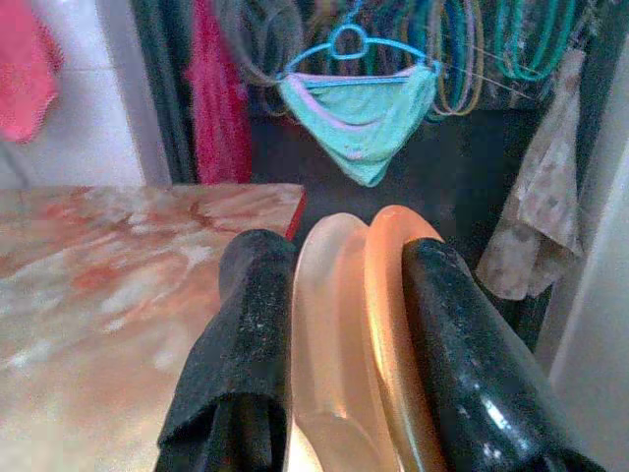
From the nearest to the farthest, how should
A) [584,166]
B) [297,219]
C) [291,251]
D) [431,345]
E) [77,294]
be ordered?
[431,345] → [291,251] → [77,294] → [297,219] → [584,166]

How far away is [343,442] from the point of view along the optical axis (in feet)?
0.229

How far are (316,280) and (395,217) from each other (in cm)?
3.3

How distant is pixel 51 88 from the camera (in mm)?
633

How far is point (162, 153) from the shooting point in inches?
28.23

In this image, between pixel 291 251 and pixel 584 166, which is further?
pixel 584 166

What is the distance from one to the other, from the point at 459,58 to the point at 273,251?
647mm

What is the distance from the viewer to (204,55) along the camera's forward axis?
2.104 feet

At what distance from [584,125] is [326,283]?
2.567 ft

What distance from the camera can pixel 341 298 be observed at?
88 mm

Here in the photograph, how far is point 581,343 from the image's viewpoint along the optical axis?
734 millimetres

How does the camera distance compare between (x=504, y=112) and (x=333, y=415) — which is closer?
(x=333, y=415)

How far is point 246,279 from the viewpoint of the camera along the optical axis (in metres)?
0.081

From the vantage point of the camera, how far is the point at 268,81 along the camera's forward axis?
67.2cm

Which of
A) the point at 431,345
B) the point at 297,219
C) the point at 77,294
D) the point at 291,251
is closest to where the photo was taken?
the point at 431,345

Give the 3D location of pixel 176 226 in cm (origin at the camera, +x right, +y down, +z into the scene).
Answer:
(-16.8, -0.8, 46.1)

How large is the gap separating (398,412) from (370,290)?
0.025m

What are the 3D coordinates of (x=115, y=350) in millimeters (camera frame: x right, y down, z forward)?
(-147, 84, 282)

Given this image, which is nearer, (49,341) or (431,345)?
(431,345)

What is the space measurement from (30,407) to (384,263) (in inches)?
10.36

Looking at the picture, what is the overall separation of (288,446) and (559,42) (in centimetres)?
76.0

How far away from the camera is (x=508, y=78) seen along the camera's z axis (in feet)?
2.119

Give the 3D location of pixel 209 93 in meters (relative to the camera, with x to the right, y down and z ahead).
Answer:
(-0.186, -0.235, 0.665)
